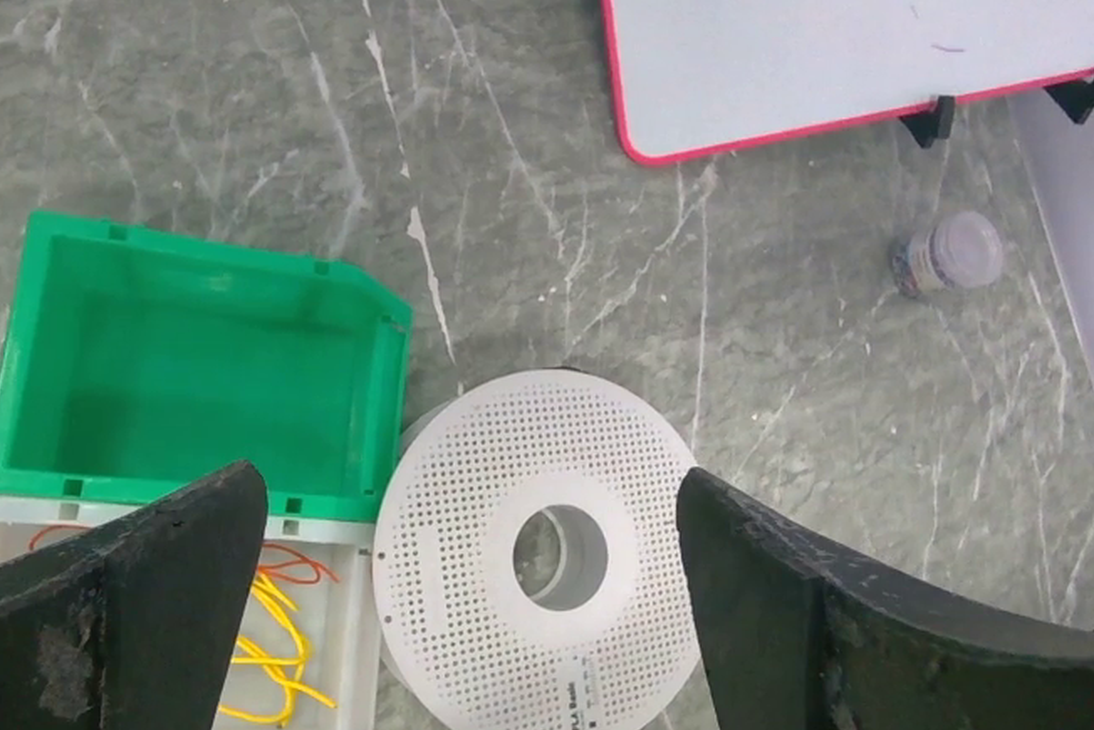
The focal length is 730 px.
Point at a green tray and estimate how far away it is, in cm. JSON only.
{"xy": [200, 353], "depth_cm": 39.5}
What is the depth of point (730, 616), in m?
0.114
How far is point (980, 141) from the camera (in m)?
0.656
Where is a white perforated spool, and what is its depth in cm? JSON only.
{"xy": [546, 680], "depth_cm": 36.7}
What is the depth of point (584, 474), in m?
0.392
